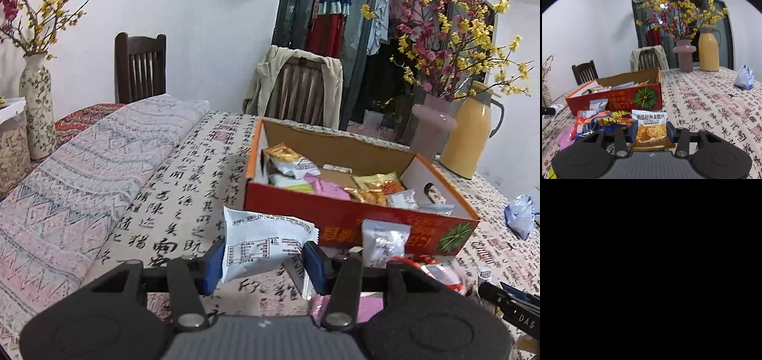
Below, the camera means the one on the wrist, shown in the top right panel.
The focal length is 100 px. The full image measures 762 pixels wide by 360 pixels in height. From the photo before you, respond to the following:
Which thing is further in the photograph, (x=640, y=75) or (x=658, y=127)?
(x=640, y=75)

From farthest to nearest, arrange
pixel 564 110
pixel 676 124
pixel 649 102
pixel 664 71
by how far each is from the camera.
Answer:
pixel 664 71, pixel 564 110, pixel 649 102, pixel 676 124

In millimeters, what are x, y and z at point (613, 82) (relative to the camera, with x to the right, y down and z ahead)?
(-189, -80, 464)

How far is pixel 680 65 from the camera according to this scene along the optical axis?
0.603 metres

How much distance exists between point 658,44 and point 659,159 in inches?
62.23

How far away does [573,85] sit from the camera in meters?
0.813

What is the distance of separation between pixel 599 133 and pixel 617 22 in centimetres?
214.8

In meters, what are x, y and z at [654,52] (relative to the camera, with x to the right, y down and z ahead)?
(0.030, -0.663, 1.342)

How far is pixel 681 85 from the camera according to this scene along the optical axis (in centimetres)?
38.4

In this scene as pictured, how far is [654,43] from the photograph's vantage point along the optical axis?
4.468 ft

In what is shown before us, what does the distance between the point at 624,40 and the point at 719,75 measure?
1.811 meters

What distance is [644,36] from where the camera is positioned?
1.804m

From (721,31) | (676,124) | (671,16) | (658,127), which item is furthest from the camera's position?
(721,31)

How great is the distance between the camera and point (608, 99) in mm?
245

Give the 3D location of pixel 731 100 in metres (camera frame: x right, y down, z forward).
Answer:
(0.230, 0.004, 0.233)

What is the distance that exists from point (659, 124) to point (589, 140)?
0.084 metres

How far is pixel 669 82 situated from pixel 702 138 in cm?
39.2

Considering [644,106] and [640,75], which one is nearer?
[644,106]

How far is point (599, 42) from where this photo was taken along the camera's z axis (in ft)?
4.308

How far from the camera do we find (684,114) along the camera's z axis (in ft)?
0.732

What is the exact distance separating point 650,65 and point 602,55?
2.714ft

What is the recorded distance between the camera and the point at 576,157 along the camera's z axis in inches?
1.62

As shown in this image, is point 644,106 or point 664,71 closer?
point 644,106
